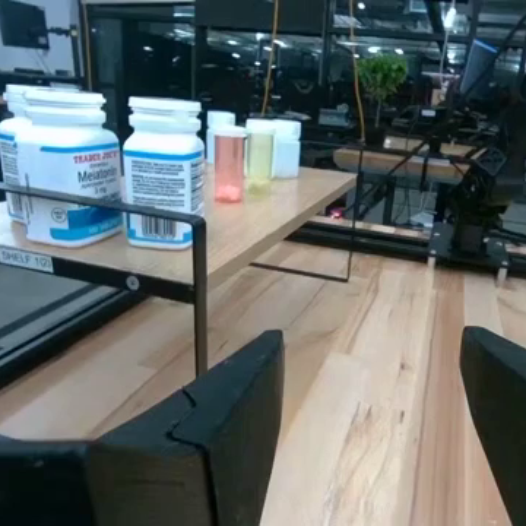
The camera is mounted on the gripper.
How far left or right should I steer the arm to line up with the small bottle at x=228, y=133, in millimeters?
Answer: 92 left
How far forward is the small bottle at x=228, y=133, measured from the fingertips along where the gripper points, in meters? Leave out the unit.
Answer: 0.300
